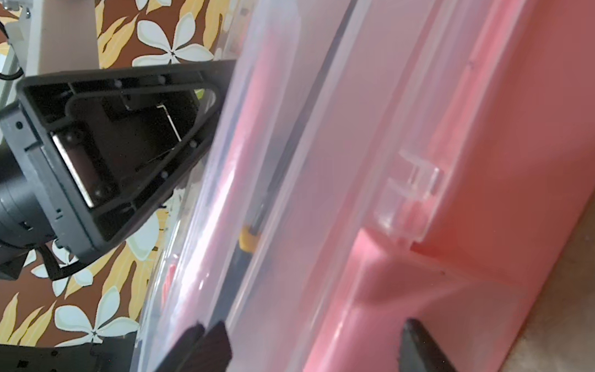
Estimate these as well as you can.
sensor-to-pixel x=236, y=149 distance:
9.1 centimetres
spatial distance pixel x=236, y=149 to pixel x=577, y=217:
12.0 centimetres
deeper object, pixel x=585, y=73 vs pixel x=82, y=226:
pixel x=82, y=226
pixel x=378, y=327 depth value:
10.9 centimetres
